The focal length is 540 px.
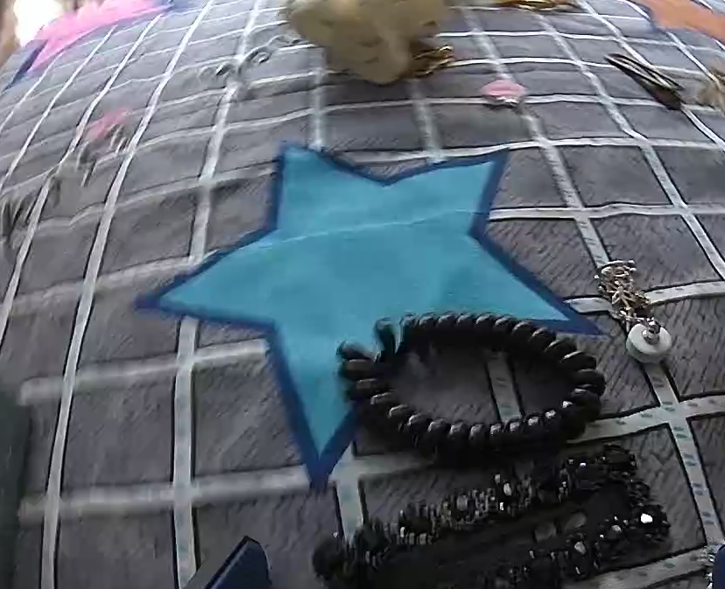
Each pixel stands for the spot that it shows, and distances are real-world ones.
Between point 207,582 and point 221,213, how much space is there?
5.10 inches

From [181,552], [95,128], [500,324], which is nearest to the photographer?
[181,552]

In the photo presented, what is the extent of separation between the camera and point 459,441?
0.118m

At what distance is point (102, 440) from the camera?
13.7 cm

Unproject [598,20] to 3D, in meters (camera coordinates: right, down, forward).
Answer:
(0.135, -0.180, 0.289)

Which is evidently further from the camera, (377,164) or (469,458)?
(377,164)

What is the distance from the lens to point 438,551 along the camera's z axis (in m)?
0.104

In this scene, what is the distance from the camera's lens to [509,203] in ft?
0.579

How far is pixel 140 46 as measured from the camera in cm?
32.0

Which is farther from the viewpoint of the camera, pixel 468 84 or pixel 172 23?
pixel 172 23

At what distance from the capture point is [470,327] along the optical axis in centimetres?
13.8

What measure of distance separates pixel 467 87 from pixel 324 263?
0.389ft

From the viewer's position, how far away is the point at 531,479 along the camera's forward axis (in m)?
0.113

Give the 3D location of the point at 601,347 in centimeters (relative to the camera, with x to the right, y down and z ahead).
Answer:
(6.6, 1.4, 13.8)

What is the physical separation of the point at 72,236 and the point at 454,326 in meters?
0.156

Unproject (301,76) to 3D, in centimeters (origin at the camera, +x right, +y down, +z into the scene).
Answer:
(-3.4, -10.6, 24.9)

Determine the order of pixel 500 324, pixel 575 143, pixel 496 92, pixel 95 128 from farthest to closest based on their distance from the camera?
pixel 95 128 > pixel 496 92 > pixel 575 143 > pixel 500 324

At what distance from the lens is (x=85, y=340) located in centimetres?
16.1

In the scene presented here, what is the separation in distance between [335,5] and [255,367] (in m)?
0.159

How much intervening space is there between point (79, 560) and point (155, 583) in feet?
0.083

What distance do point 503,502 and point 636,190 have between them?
0.131 m

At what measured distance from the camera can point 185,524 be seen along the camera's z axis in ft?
0.393

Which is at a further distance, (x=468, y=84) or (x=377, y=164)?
(x=468, y=84)
